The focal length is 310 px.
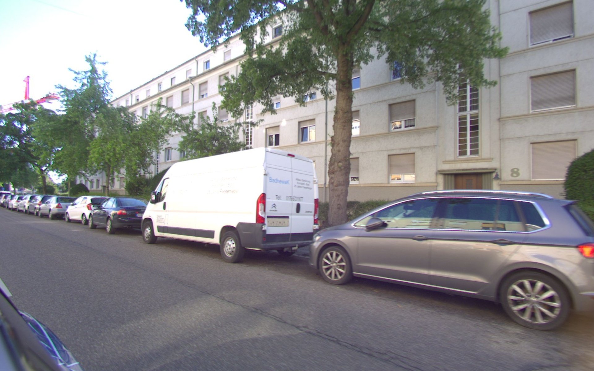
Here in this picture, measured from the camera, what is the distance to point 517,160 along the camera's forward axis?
1432 cm

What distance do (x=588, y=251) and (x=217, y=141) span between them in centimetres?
1569

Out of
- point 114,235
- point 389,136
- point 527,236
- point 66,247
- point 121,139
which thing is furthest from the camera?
point 121,139

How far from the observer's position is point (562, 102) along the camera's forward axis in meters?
13.5

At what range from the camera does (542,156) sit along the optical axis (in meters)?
13.9

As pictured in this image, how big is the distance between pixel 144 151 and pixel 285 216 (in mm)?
26234

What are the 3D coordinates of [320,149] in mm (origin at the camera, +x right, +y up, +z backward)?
(2003, 2391, -21786)

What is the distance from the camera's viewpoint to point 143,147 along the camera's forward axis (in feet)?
84.1

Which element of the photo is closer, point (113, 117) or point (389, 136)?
point (389, 136)

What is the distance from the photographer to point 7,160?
37.3m

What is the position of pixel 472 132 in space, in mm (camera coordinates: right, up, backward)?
(9462, 2652, -16195)

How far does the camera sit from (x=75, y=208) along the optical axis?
1629 cm

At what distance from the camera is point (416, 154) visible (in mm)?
17377

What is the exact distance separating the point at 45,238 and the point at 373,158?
16.2 m

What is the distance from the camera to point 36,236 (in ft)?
35.3

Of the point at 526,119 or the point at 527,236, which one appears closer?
the point at 527,236

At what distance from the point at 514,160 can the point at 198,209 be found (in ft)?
47.5

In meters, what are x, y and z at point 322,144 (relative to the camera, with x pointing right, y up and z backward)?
(2.10, 2.70, -21.68)

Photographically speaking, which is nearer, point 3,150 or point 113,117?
point 113,117

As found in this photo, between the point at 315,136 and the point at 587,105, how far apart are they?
554 inches

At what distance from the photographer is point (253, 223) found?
624 centimetres

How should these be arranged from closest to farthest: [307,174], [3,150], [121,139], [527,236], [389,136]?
[527,236]
[307,174]
[389,136]
[121,139]
[3,150]

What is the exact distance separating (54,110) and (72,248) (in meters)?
24.9
